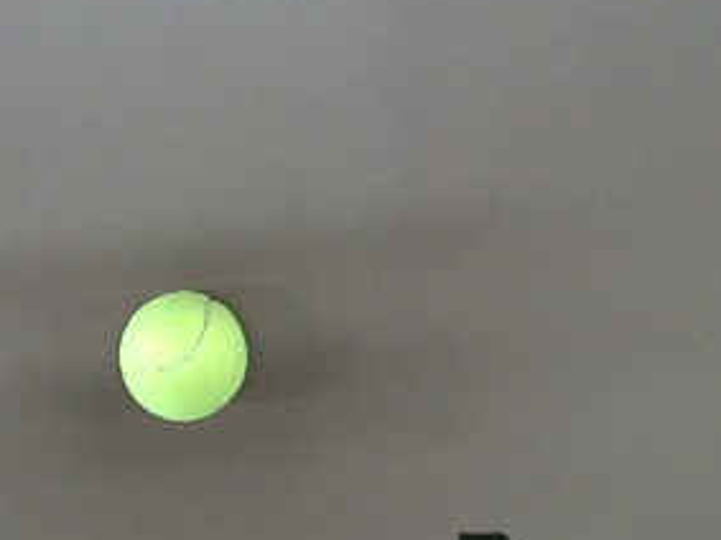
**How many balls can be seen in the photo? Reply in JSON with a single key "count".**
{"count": 1}

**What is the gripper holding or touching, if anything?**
The gripper doesn't appear to be holding or touching anything in view.

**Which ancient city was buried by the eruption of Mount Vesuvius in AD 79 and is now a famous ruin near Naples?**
Pompeii

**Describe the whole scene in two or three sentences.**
A bright yellow-green tennis ball sits on a plain grey surface, left of centre and below the middle of the view. Soft shadows fall across the surface around it. A small dark shape just pokes in at the bottom edge, and the rest of the surface looks empty.

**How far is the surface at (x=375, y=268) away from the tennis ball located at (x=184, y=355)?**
0.127 meters.

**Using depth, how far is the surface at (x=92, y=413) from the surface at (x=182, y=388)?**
0.091 meters.

